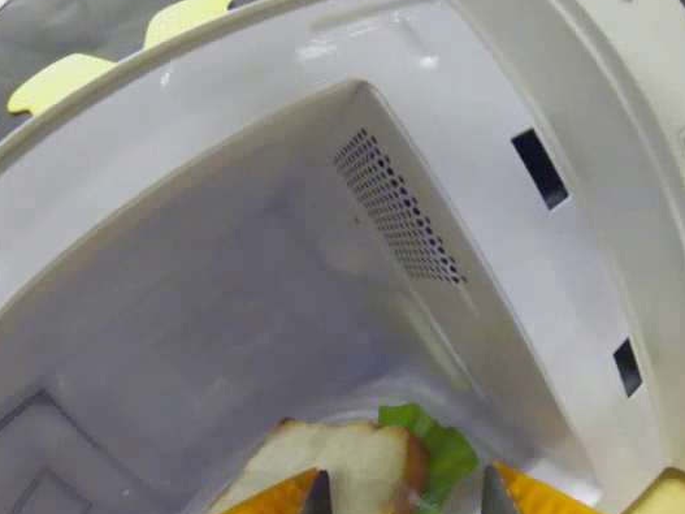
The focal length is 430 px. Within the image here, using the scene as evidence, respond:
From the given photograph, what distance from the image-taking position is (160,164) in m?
0.082

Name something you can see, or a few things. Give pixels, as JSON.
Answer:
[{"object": "sandwich", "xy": [363, 496]}]

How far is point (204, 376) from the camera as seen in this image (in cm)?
28.6

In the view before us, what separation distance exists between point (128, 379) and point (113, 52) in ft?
1.593

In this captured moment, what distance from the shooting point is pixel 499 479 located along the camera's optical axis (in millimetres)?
111

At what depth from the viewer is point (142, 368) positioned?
268mm

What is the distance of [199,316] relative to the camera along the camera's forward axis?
0.280 m

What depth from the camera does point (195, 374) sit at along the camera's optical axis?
0.283 meters

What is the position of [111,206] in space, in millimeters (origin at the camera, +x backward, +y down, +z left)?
(-80, -14, 51)

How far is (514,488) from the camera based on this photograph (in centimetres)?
10.4

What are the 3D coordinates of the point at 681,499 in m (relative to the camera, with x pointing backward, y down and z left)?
(-0.120, 0.132, -0.169)

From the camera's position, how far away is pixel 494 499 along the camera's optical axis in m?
0.104
